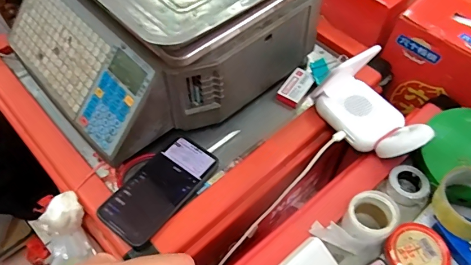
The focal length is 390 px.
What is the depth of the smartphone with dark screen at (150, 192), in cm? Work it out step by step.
Edge pixels: (201, 146), (115, 233)
Actual size ≈ 16.5 cm
Size in pixels = √((201 - 115)² + (233 - 146)²) = 122 px
Depth = focal length · actual size / size in pixels = 390 · 16.5 / 122 = 52.7 cm
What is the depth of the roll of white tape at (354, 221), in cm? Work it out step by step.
Edge pixels: (323, 241), (391, 198)
Actual size ≈ 9.8 cm
Size in pixels = √((391 - 323)² + (241 - 198)²) = 80 px
Depth = focal length · actual size / size in pixels = 390 · 9.8 / 80 = 47.8 cm
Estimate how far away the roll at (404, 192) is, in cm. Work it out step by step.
Edge pixels: (385, 185), (430, 185)
Actual size ≈ 6.1 cm
Size in pixels = 430 - 385 = 45 px
Depth = focal length · actual size / size in pixels = 390 · 6.1 / 45 = 52.9 cm
